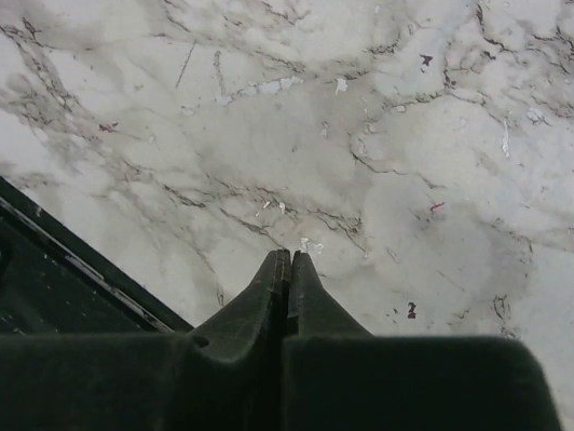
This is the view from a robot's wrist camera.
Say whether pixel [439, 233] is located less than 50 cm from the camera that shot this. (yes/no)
Yes
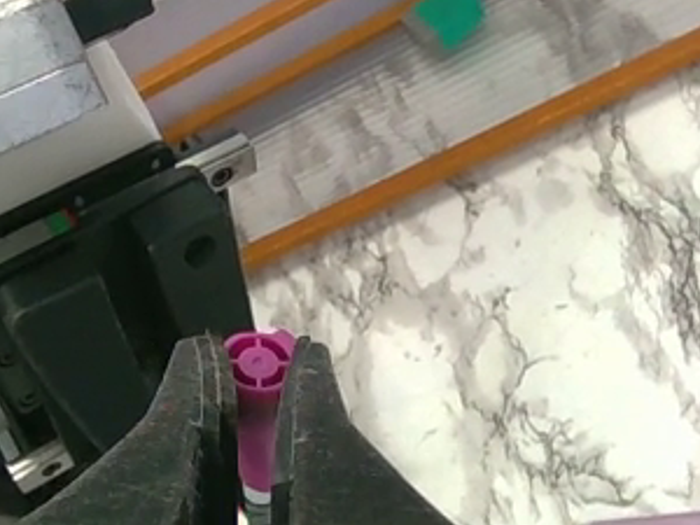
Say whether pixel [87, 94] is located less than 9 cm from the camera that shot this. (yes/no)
No
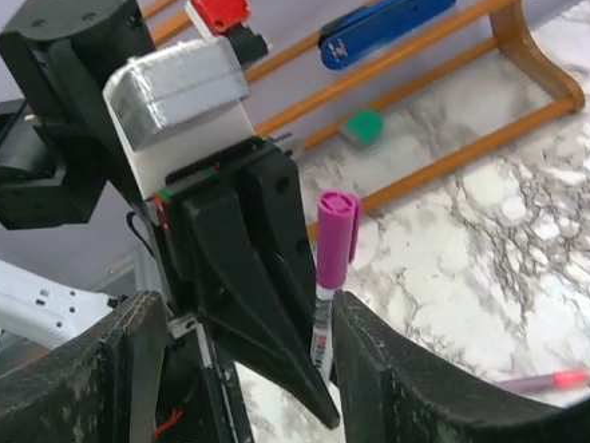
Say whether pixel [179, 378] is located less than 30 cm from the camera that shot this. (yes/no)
No
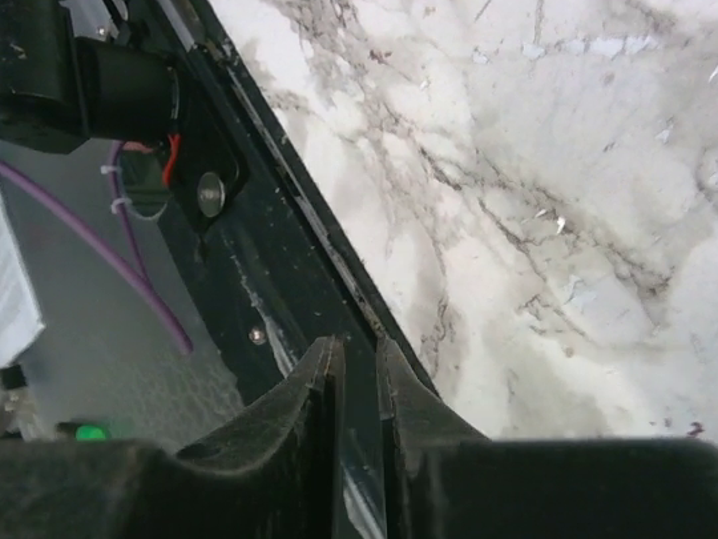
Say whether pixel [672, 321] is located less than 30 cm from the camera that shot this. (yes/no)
Yes
